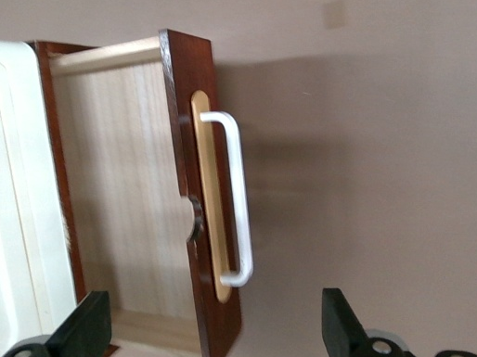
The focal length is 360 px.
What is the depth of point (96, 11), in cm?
53.4
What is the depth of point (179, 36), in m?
0.296
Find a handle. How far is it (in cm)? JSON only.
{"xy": [230, 278], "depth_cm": 34.4}
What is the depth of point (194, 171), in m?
0.308
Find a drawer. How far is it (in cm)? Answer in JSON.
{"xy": [148, 171], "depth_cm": 39.8}
